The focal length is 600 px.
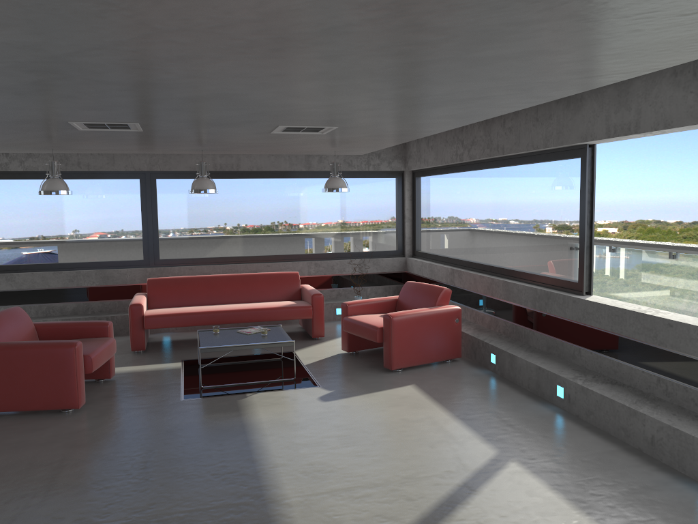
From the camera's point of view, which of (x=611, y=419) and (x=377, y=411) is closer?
(x=611, y=419)

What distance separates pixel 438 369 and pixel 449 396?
96cm

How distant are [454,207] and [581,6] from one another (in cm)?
677

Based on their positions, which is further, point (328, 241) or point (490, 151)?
point (328, 241)

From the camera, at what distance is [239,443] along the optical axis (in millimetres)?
4888

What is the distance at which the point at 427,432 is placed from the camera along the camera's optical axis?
5058 mm

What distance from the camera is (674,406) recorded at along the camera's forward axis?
4736 millimetres

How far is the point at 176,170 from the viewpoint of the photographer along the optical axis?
9.38 meters

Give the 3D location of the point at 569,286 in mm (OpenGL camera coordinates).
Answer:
(2288, -258, -6271)

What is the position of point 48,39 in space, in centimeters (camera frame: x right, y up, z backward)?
(-129, 95, -259)

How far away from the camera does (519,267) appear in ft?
24.0

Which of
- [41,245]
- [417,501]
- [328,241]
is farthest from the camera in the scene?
[328,241]

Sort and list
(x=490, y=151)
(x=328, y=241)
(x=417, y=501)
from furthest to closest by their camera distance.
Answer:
1. (x=328, y=241)
2. (x=490, y=151)
3. (x=417, y=501)

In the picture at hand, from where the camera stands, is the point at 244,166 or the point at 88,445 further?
the point at 244,166

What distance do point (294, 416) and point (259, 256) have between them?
188 inches

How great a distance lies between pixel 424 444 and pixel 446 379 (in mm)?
1811

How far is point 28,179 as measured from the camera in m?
8.93

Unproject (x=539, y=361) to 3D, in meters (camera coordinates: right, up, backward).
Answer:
(1.92, -1.01, -6.09)

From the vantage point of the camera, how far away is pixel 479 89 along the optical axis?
3.89 meters

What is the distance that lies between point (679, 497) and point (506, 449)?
1.22m

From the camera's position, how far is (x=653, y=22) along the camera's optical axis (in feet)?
8.15

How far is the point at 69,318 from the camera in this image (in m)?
8.89

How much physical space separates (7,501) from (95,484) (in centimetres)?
54
